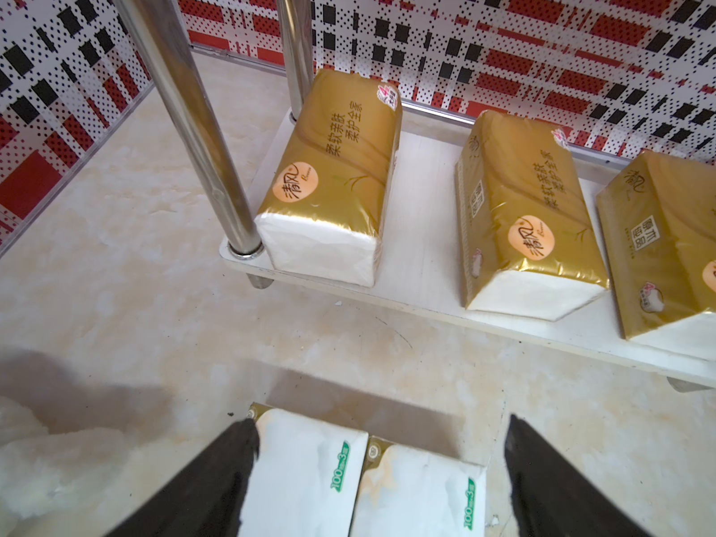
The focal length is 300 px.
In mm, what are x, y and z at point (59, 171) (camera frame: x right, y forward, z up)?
(-378, 407, 116)

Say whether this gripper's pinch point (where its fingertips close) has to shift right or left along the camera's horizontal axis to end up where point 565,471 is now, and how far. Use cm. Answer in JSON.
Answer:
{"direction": "right", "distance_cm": 4.1}

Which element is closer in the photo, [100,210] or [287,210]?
[287,210]

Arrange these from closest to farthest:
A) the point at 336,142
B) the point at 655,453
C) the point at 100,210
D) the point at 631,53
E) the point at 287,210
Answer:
the point at 287,210 → the point at 336,142 → the point at 655,453 → the point at 100,210 → the point at 631,53

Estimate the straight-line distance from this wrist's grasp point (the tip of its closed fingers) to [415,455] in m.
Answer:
0.146

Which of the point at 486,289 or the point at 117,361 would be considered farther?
the point at 117,361

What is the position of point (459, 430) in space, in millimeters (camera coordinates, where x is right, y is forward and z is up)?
(95, 274, -139)

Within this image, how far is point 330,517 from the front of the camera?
19.6 cm

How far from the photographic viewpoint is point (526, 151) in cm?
23.4

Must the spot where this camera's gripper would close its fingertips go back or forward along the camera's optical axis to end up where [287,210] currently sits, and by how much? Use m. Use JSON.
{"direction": "forward", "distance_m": 0.095}

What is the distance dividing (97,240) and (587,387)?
52.6 centimetres

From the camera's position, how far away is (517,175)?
0.221 meters

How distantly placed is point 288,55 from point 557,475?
32.7 cm

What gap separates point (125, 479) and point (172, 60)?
10.85 inches

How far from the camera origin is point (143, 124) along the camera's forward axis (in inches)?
15.83

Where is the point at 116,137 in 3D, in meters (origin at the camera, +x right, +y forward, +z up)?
(-0.295, 0.389, 0.151)

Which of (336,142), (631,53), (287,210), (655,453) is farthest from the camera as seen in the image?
(631,53)

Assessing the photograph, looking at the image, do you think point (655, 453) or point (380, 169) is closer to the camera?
point (380, 169)

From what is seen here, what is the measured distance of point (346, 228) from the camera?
190 millimetres

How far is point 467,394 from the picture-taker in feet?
0.944

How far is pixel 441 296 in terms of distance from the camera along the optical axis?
0.259m

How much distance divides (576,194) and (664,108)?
417 millimetres

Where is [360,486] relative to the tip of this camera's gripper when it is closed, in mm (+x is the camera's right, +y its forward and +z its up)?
(-4, 112, -90)

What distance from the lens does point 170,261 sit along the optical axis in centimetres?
32.3

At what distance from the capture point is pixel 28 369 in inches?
10.65

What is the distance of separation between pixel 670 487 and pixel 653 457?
0.024 m

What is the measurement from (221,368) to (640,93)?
0.661 metres
